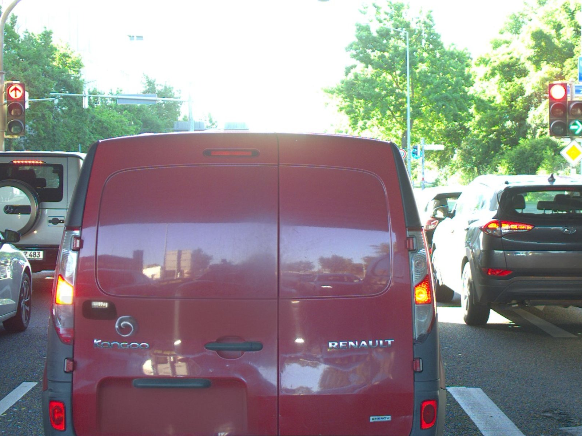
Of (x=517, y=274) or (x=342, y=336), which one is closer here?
(x=342, y=336)

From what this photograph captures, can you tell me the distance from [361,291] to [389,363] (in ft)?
1.04

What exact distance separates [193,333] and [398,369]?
85 centimetres

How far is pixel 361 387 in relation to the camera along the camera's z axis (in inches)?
201

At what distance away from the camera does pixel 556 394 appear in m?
9.35

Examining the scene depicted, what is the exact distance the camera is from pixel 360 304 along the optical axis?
16.8 feet

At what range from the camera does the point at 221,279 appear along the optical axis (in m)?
5.07

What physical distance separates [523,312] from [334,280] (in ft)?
28.0

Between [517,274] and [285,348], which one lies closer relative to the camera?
[285,348]

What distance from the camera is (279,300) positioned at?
5080 mm

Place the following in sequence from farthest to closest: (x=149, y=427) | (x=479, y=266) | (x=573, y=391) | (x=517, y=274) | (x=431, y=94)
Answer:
1. (x=431, y=94)
2. (x=479, y=266)
3. (x=517, y=274)
4. (x=573, y=391)
5. (x=149, y=427)

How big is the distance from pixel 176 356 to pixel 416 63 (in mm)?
67263

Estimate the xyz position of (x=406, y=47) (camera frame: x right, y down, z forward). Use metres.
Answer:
(6.57, -9.63, 70.94)

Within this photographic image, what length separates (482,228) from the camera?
1311 cm

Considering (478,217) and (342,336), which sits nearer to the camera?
(342,336)

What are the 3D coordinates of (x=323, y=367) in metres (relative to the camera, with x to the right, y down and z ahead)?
(0.13, 0.61, 5.10)

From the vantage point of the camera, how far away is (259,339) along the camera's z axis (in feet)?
16.7

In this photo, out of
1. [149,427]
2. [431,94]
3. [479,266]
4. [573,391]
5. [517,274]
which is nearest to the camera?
[149,427]

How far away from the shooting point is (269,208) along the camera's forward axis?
510 cm

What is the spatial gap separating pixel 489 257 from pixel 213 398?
8016 millimetres

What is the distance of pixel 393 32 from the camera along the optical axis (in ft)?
242

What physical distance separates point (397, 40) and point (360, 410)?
69.6 m

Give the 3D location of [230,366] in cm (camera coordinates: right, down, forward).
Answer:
(-25, 60, 510)
